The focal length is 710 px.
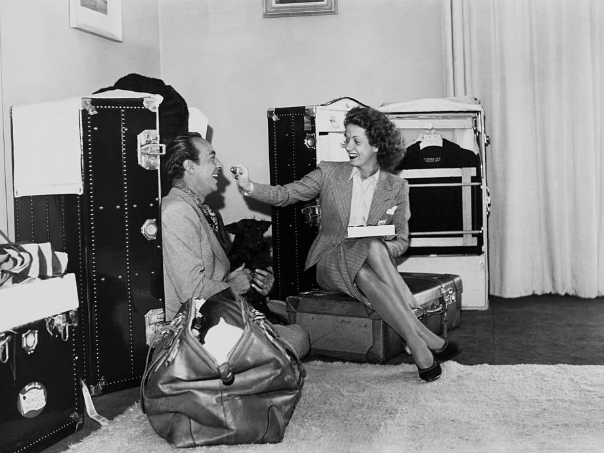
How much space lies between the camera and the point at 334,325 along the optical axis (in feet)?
11.6

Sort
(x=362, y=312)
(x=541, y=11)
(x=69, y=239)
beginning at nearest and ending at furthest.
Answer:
(x=69, y=239), (x=362, y=312), (x=541, y=11)

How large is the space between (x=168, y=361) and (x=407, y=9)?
3.61 meters

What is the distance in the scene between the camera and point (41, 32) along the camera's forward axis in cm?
353

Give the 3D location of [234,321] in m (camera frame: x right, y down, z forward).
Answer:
(-0.22, 0.31, 2.32)

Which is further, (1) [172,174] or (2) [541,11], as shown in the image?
(2) [541,11]

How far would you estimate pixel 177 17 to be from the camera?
5.11 meters

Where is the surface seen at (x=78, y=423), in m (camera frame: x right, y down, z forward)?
(-0.79, 0.70, 2.51)

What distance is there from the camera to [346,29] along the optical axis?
5.08 meters

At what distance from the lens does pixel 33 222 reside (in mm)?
3004

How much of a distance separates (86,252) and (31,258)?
1.76ft

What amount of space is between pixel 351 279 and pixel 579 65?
2.65 metres

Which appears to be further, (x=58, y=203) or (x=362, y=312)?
(x=362, y=312)

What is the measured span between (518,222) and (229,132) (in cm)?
220

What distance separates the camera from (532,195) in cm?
507

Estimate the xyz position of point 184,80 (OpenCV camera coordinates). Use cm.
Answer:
(-86, -107, 517)

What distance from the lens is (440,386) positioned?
9.86ft

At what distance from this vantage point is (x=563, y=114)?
16.3ft

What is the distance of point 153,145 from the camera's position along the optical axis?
10.00 ft

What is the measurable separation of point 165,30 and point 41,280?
3180mm

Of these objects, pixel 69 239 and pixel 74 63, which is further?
pixel 74 63

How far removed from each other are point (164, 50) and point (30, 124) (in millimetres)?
2314

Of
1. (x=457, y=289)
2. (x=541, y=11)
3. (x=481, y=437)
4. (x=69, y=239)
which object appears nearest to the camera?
(x=481, y=437)
